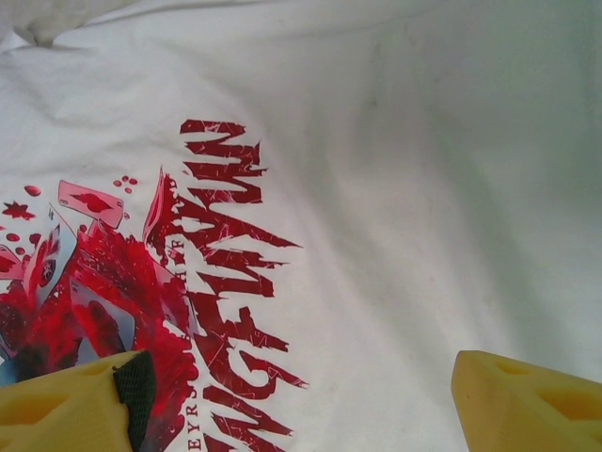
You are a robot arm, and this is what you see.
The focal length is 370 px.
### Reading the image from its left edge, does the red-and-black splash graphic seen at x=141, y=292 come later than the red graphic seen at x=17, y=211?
yes

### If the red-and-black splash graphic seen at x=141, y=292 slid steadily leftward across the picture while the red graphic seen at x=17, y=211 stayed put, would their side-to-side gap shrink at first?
yes

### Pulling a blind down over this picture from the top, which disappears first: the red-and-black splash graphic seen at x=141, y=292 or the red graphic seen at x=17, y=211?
the red graphic

